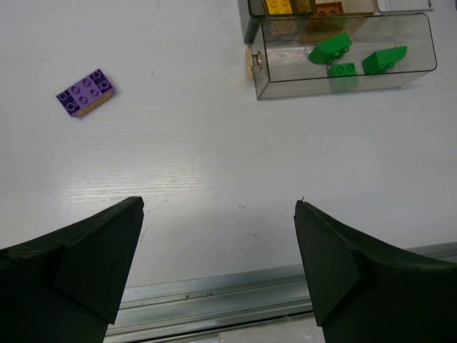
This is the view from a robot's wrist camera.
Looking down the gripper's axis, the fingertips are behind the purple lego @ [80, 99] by 201 millimetres.
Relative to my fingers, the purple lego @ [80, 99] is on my left.
